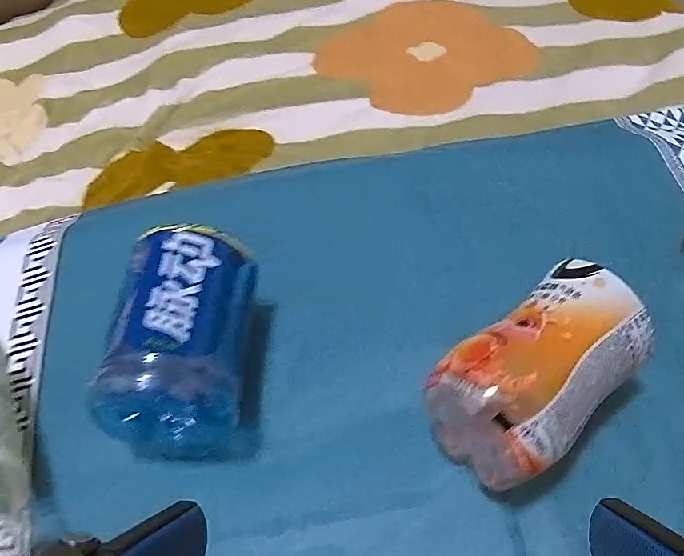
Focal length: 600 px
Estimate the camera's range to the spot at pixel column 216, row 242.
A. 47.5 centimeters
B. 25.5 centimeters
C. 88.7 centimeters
B
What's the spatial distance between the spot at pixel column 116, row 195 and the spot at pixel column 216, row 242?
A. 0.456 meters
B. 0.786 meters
A
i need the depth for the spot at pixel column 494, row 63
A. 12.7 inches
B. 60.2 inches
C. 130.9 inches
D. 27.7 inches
D
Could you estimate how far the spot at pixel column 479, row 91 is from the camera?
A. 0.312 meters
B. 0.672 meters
B
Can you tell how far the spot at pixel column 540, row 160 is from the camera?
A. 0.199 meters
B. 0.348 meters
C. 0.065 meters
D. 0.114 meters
B
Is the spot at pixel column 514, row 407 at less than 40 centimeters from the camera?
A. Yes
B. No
A
